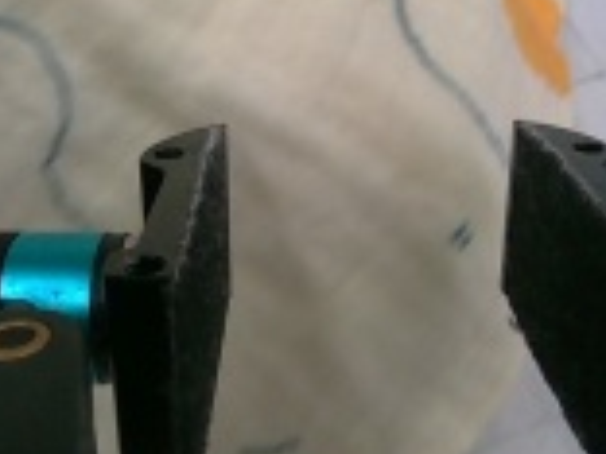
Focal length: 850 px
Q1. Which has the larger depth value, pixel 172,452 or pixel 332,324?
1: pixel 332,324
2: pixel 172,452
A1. 1

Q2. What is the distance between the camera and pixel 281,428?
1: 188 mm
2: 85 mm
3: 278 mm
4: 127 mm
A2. 4

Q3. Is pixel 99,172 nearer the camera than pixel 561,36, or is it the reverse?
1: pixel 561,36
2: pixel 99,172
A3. 2

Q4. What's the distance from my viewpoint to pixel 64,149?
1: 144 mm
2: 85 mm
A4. 1

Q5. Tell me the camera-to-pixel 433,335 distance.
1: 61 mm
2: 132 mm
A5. 2

